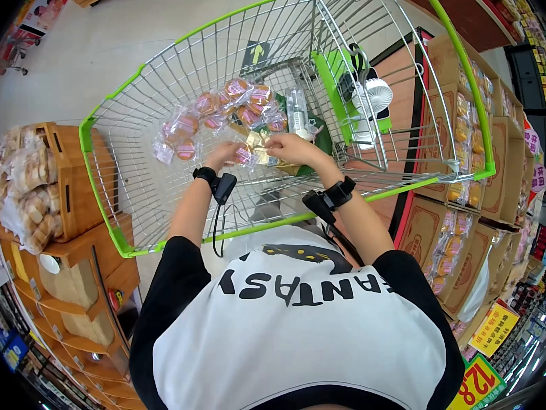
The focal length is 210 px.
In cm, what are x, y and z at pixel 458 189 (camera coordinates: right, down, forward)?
(58.7, -4.2, 46.7)

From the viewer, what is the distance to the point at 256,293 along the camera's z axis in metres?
0.207

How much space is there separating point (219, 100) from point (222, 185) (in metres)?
0.370

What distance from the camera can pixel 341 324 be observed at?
0.172 metres

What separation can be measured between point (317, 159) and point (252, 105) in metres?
0.458

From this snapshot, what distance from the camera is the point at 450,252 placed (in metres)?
0.545

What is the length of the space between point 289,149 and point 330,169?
8.1cm

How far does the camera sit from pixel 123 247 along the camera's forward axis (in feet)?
1.522

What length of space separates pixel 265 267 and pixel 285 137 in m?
0.244

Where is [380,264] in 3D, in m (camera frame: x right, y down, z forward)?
(0.179, 0.103, 0.310)

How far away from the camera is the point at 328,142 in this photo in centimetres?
75.8

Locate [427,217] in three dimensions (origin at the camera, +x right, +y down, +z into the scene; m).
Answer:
(0.489, 0.045, 0.533)

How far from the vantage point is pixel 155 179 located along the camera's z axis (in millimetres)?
721

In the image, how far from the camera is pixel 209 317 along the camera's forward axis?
177 mm

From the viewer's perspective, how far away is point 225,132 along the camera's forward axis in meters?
0.726

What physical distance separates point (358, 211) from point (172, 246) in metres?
0.318

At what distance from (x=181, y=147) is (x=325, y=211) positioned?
22.73 inches

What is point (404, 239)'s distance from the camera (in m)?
0.635
